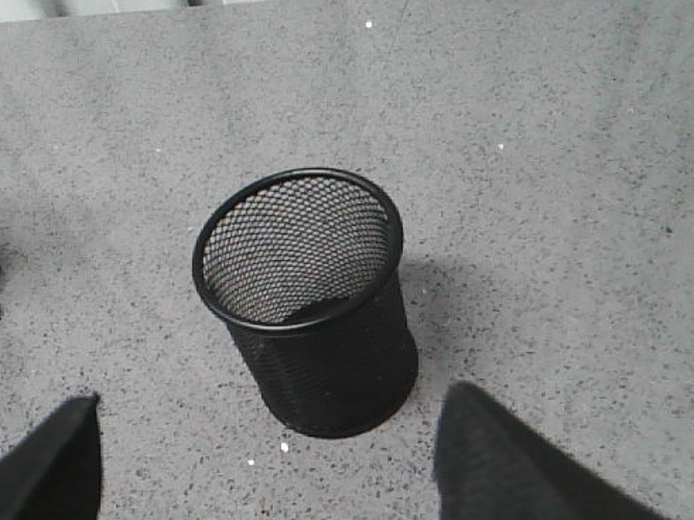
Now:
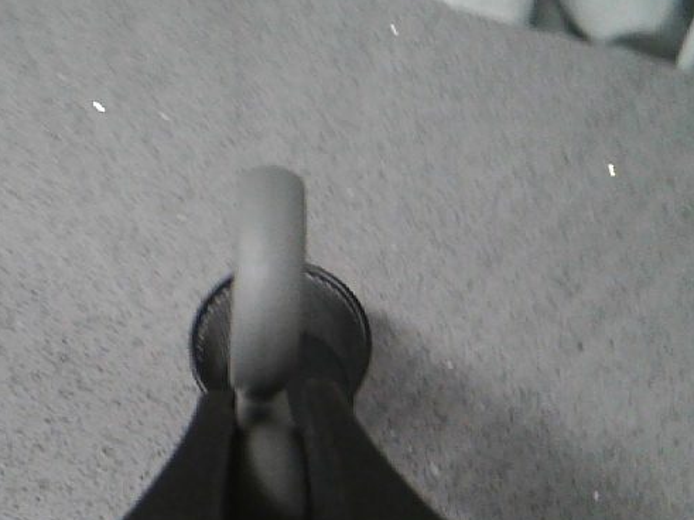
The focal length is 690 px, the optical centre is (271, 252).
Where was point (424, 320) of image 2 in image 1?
[474, 250]
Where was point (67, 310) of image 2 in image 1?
[78, 342]
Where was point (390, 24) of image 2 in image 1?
[365, 19]
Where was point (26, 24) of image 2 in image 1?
[16, 117]
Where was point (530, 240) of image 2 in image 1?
[570, 147]
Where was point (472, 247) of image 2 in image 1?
[507, 171]
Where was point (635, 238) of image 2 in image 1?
[687, 114]
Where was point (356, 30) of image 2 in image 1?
[332, 33]
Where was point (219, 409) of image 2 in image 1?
on the gripper
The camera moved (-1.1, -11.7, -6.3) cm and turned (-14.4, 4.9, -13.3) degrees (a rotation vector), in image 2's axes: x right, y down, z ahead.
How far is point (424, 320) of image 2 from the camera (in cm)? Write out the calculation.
In image 1: (474, 250)
Lens distortion: small
Without the rotation = (474, 250) rotated by (14.4, -4.9, 13.3) degrees = (431, 117)
Parallax in y = 117 - 320 = -203 px
Pixels from centre = 117 - 252 = -135 px
Depth = (focal length * move down - pixels from centre * move ahead) / parallax = (690 * (-11.7) - (-135) * (-6.3)) / (-203) = (-8073 - 850.5) / (-203) = -8923.5 / (-203) = 44.0 cm
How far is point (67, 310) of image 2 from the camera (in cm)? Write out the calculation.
In image 1: (78, 342)
Lens distortion: small
Without the rotation = (78, 342) rotated by (14.4, -4.9, 13.3) degrees = (15, 113)
Parallax in y = 113 - 310 = -197 px
Pixels from centre = 113 - 252 = -139 px
Depth = (focal length * move down - pixels from centre * move ahead) / parallax = (690 * (-11.7) - (-139) * (-6.3)) / (-197) = (-8073 - 875.7) / (-197) = -8948.7 / (-197) = 45.4 cm
